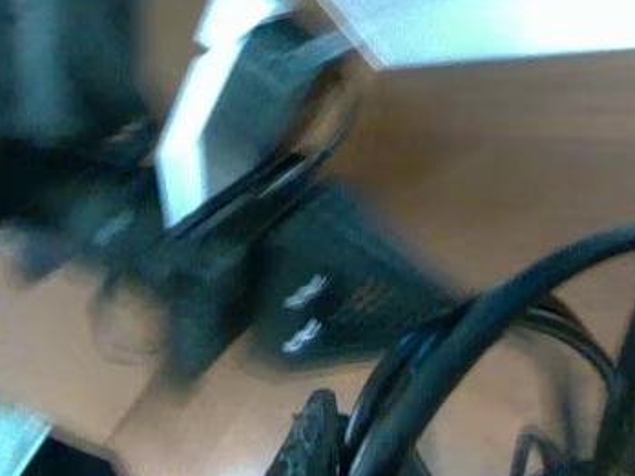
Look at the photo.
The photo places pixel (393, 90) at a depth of 103.0 cm.
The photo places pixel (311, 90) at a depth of 18.4 cm.
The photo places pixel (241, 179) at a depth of 20.7 cm.
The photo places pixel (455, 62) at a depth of 95.1 cm.
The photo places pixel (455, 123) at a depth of 84.9 cm.
